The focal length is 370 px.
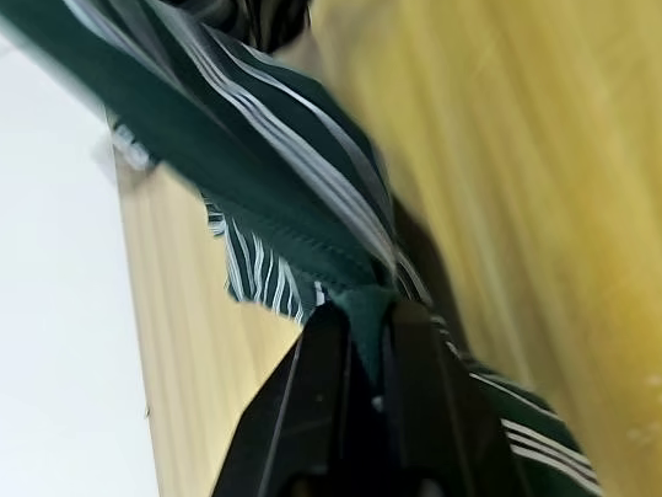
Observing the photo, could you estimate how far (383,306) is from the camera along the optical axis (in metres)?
0.08

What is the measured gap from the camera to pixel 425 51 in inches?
8.58

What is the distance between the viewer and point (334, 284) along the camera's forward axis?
9.0cm

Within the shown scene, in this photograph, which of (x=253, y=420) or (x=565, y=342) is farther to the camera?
(x=565, y=342)

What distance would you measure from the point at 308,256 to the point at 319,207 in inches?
0.52

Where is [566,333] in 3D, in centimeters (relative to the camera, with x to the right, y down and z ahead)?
(10.4, 3.8, 15.6)

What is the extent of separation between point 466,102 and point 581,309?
11.9 cm

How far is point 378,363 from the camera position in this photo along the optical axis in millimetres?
69

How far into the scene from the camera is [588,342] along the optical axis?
149 mm

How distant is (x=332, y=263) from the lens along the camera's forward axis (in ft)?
0.29

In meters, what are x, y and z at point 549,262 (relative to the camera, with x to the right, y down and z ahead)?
(0.100, 0.006, 0.164)

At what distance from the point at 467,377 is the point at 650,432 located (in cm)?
12.9

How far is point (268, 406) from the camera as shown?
6.1 cm

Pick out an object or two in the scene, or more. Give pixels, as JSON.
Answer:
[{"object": "plain white wall", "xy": [33, 342]}]

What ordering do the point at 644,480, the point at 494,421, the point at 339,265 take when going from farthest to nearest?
1. the point at 644,480
2. the point at 339,265
3. the point at 494,421

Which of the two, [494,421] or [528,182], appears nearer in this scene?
[494,421]

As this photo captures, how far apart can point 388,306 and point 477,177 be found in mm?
143

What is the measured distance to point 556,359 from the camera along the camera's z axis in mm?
159
